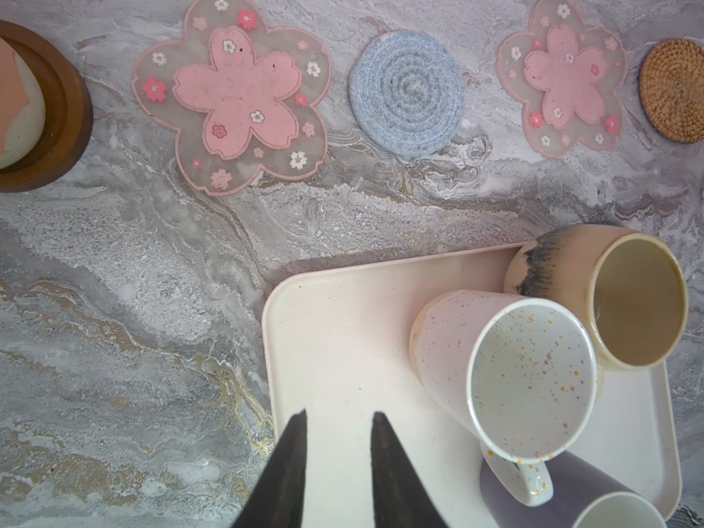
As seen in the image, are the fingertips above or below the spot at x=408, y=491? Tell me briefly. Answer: In the image, the fingertips are above the spot at x=408, y=491.
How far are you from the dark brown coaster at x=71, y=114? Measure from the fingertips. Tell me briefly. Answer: Looks like 0.266 m.
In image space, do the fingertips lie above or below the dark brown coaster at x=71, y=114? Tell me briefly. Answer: The fingertips appear below the dark brown coaster at x=71, y=114 in the image.
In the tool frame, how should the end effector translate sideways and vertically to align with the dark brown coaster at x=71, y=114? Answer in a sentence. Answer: Go 0.187 m left and 0.080 m up.
